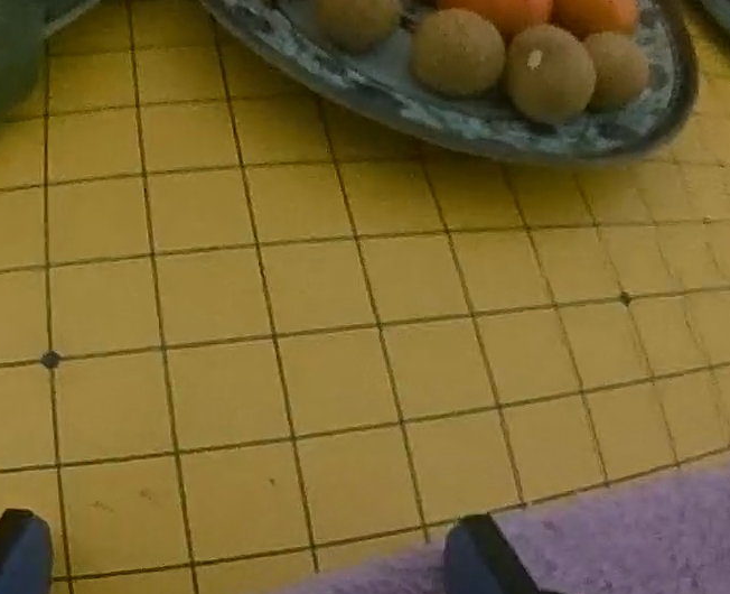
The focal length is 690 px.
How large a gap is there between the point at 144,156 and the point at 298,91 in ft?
0.152

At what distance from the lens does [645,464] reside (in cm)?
15.5

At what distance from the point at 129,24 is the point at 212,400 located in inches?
4.49

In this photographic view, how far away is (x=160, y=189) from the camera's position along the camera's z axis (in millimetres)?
154

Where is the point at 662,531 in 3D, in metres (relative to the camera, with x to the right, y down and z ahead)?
(0.071, 0.052, 0.141)

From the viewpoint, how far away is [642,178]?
19.9 cm

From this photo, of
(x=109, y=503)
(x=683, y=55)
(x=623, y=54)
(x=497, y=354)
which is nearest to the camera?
(x=109, y=503)

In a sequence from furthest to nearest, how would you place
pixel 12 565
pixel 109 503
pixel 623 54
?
1. pixel 623 54
2. pixel 109 503
3. pixel 12 565

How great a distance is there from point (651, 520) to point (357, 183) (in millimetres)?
107

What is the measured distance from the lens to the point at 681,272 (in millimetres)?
186

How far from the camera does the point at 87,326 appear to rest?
0.443 ft

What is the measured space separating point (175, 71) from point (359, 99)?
5.2 centimetres

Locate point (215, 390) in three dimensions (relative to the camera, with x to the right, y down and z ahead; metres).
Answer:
(-0.030, 0.019, 0.136)

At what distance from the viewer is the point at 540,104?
6.84 inches

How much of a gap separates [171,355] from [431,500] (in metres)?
0.062

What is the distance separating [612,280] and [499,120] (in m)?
0.053

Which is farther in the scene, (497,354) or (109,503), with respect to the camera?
(497,354)

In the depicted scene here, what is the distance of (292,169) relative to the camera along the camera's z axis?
16.6 cm

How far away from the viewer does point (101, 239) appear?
5.71 inches

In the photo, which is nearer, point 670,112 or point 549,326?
point 549,326

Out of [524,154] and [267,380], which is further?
[524,154]

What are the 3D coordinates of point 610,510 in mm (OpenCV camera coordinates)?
(57, 46, 142)

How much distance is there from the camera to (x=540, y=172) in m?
0.188
